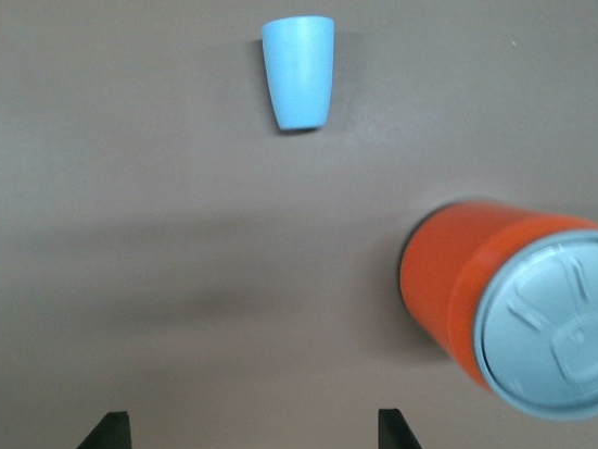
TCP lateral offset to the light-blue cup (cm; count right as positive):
+2.9
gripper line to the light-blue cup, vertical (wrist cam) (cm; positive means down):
-24.9
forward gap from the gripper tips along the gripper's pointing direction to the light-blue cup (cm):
28.8
